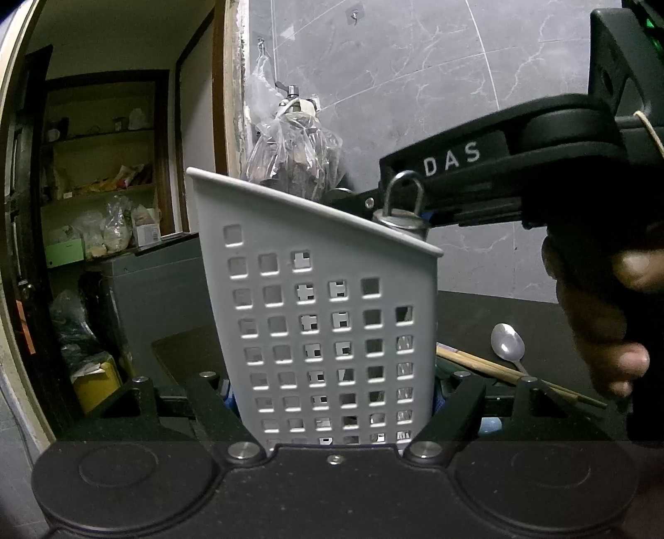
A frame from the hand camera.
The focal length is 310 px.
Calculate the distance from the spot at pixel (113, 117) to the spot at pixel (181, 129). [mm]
531 millimeters.

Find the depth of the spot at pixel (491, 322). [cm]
38.7 centimeters.

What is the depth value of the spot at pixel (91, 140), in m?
1.281 meters.

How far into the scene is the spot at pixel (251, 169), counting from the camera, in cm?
54.9 centimeters.

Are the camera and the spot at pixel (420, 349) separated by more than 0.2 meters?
Nope.

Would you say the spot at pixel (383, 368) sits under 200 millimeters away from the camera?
Yep.

